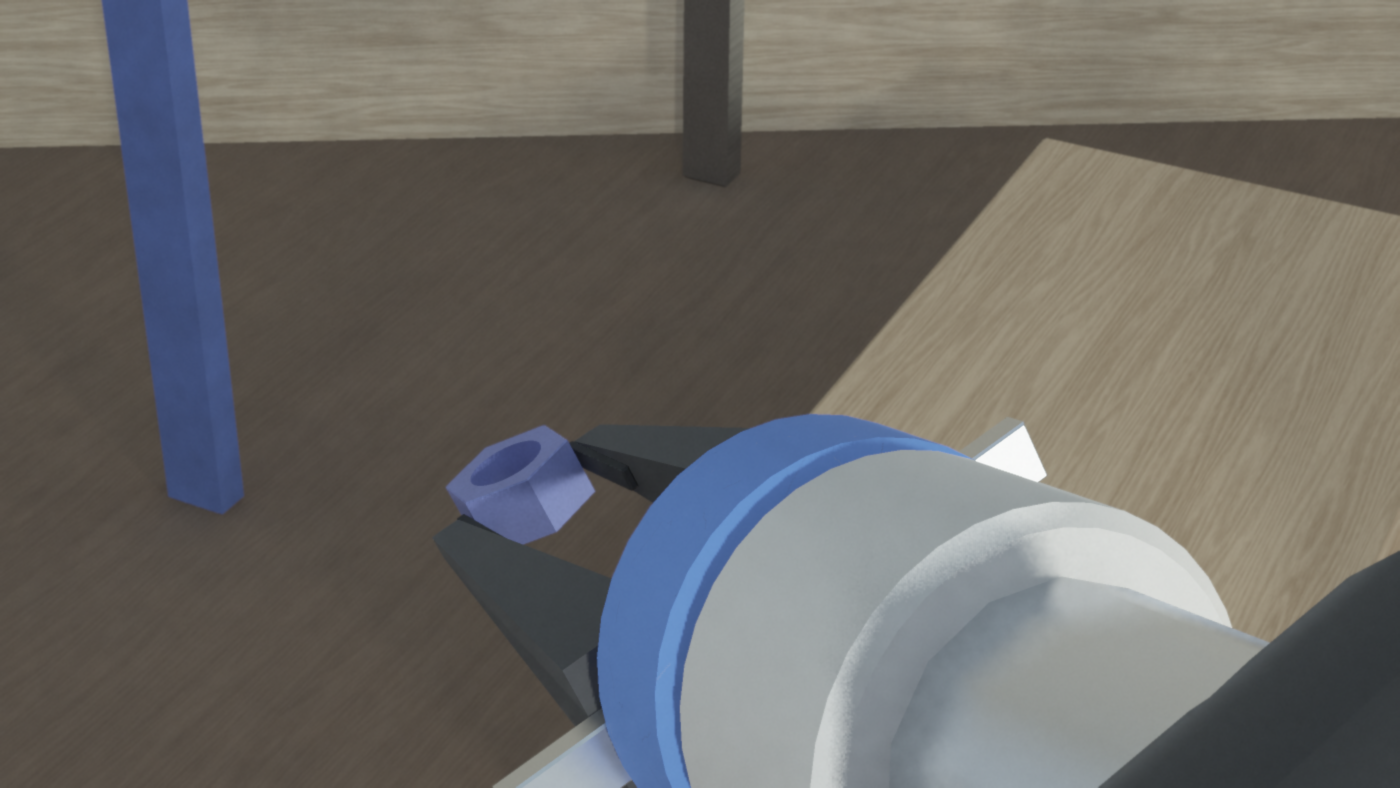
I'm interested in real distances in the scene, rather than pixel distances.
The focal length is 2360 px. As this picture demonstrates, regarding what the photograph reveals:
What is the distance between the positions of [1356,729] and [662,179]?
238.0 cm

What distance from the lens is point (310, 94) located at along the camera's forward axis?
2654 millimetres

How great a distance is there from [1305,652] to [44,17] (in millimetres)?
2480

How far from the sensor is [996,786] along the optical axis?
30.0 cm

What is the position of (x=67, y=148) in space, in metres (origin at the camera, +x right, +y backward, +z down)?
(-0.714, -2.662, -0.277)

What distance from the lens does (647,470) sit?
477mm

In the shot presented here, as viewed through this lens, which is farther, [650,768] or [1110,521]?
[650,768]

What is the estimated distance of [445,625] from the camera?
1940mm

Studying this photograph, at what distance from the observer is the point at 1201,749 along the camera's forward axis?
0.258 m

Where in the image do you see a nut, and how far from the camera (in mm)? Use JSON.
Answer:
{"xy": [523, 485], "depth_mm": 494}

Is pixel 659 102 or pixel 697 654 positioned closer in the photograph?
pixel 697 654

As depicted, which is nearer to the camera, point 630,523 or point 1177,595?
point 1177,595

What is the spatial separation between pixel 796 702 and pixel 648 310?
205.2 centimetres

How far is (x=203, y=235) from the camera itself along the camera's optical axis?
76.02 inches

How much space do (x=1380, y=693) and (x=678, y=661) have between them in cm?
12.9

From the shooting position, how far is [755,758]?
1.098 ft

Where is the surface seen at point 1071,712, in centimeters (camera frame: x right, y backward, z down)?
(4.7, -29.6, 4.0)

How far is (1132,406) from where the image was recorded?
1448 mm
